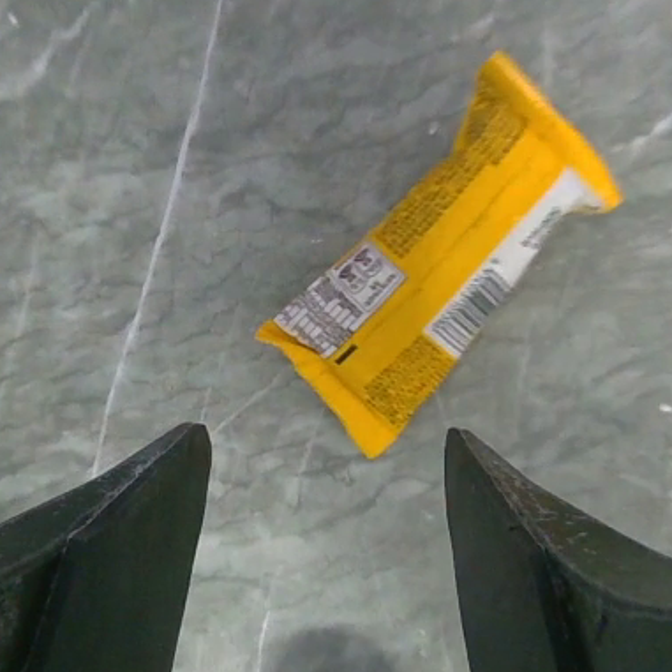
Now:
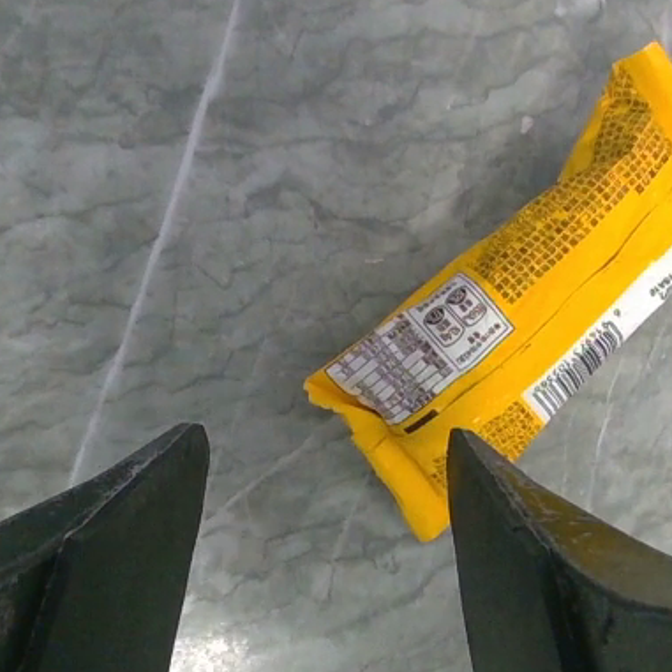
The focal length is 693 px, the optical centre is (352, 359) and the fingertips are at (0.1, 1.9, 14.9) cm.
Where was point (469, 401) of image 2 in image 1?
[381, 337]
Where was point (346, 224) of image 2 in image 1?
[295, 215]
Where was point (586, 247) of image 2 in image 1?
[456, 211]
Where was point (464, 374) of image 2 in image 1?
[372, 315]
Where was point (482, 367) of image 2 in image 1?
[385, 309]
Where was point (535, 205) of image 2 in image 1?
[418, 183]
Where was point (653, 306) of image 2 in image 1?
[528, 255]
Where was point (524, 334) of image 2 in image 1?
[416, 281]
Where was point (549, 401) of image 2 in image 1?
[451, 336]
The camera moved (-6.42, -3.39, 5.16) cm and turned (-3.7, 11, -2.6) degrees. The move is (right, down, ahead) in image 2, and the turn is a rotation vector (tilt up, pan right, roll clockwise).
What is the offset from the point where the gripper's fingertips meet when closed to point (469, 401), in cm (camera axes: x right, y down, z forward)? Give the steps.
Same point in image 1: (381, 337)
Lens distortion: small
Corrected for the turn = (381, 337) rotated by (3.7, -11, 2.6) degrees = (249, 290)
Shift in x = 249 - 469 = -220 px
Pixels from centre = 249 - 352 = -103 px
Depth = (focal length · move right - pixels from centre · move ahead) / shift = (693 · (-6.42) - (-103) · 5.16) / (-220) = (-4449.06 - (-531.48)) / (-220) = -3917.58 / (-220) = 17.8 cm
Right of the camera = (x - centre x) · depth / focal length = (469 - 352) · 17.8 / 693 = 3.0 cm
Down from the camera = (y - centre y) · depth / focal length = (401 - 359) · 17.8 / 693 = 1.1 cm
From the fingertips = (right, down, depth) - fingertips = (3.0, 1.1, 17.8) - (0.1, 1.9, 14.9) = (2.9, -0.8, 2.9) cm
Would the fingertips close on that exact spot? no
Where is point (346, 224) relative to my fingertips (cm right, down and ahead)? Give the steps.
Same point in image 1: (295, 215)
Lens distortion: small
Corrected for the turn = (295, 215) rotated by (3.7, -11, 2.6) degrees = (163, 156)
Shift in x = 163 - 346 = -183 px
Pixels from centre = 163 - 352 = -189 px
Depth = (focal length · move right - pixels from centre · move ahead) / shift = (693 · (-6.42) - (-189) · 5.16) / (-183) = (-4449.06 - (-975.24)) / (-183) = -3473.82 / (-183) = 19.0 cm
Right of the camera = (x - centre x) · depth / focal length = (346 - 352) · 19.0 / 693 = -0.2 cm
Down from the camera = (y - centre y) · depth / focal length = (224 - 359) · 19.0 / 693 = -3.7 cm
From the fingertips = (right, down, depth) - fingertips = (-0.2, -3.7, 19.0) - (0.1, 1.9, 14.9) = (-0.3, -5.6, 4.1) cm
Would the fingertips close on that exact spot? no
